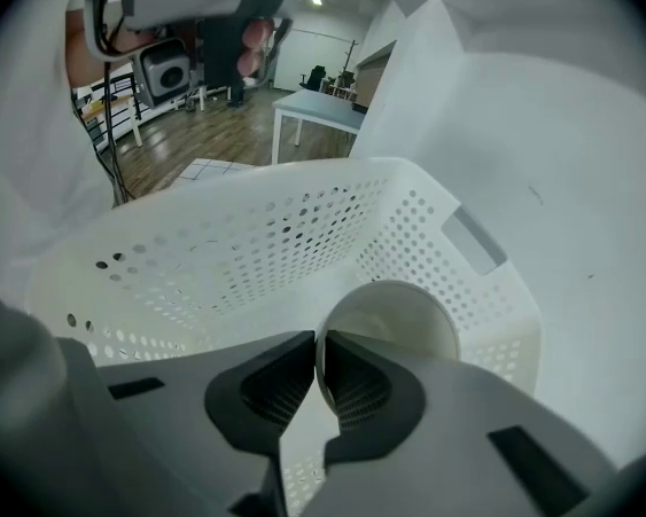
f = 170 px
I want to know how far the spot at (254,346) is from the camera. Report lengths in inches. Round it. 3 in.
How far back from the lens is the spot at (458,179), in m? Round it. 0.39 m.
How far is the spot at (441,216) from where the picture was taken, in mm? 176 mm.
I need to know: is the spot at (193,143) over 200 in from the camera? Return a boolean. False
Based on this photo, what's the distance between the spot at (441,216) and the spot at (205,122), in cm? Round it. 379 cm.
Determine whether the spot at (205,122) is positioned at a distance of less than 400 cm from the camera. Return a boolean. True
